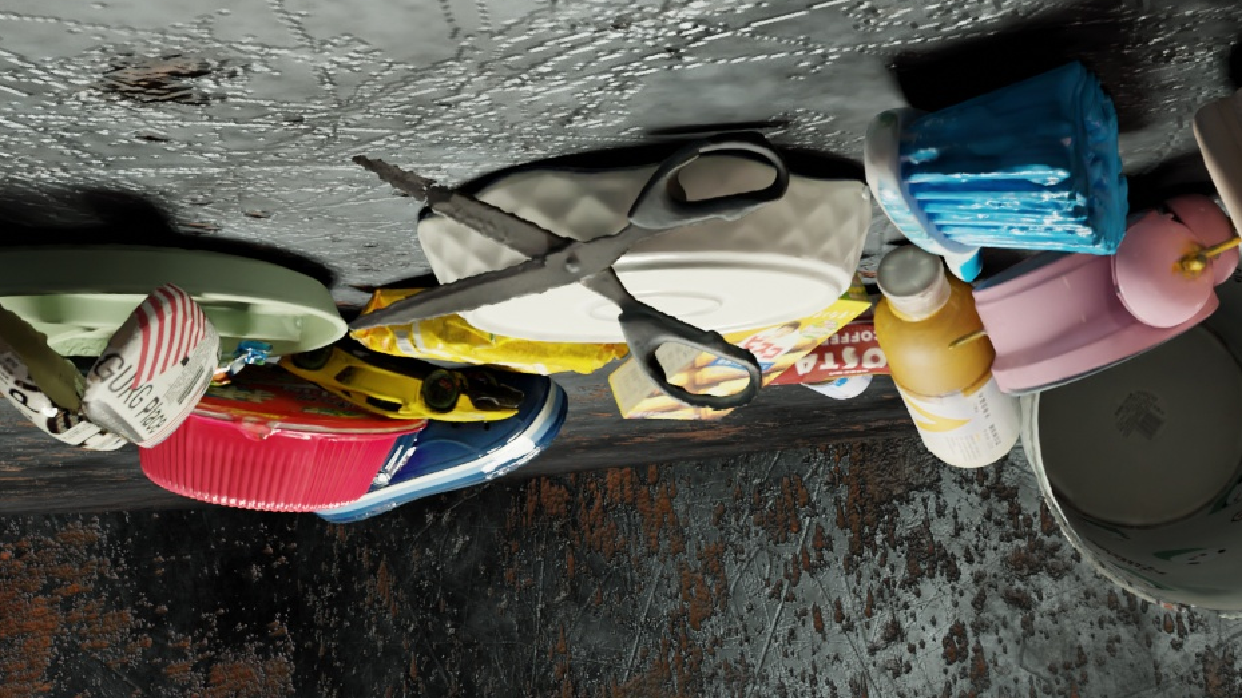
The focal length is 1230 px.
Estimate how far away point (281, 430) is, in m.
0.738
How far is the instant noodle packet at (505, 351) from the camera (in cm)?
69.7
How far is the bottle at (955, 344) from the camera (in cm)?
74.5
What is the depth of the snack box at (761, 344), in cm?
72.2
